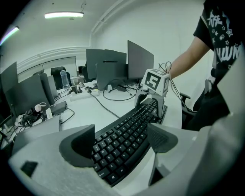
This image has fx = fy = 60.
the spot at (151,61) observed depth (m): 0.726
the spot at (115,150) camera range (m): 0.113
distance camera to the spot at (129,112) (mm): 250
